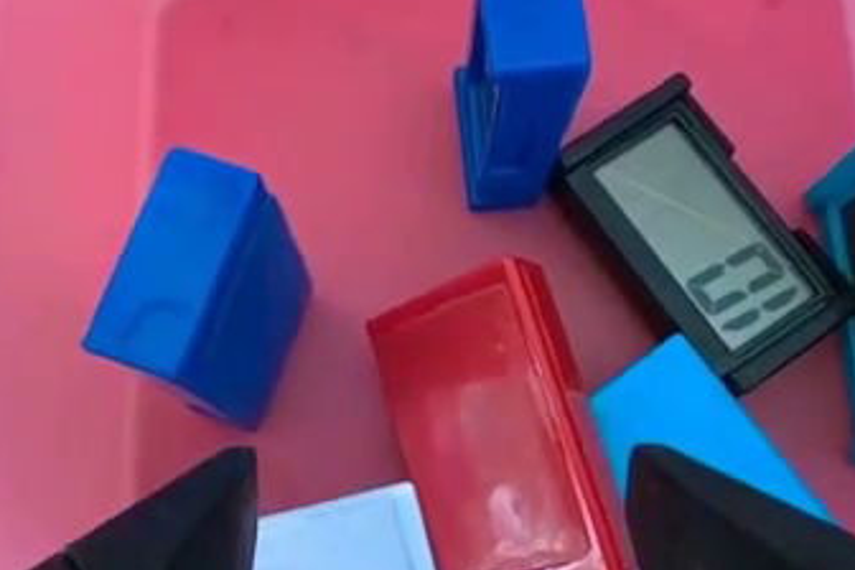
Q1. How far must the end effector travel sideways and vertically to aim directly at the red tray located at x=49, y=271? I need it in centimetres.
A1. 8.6 cm left and 0.4 cm up

Q2. How far should I advance the hand so its fingertips are level with the red tray located at x=49, y=271? I need it in centimetres.
A2. approx. 8.9 cm

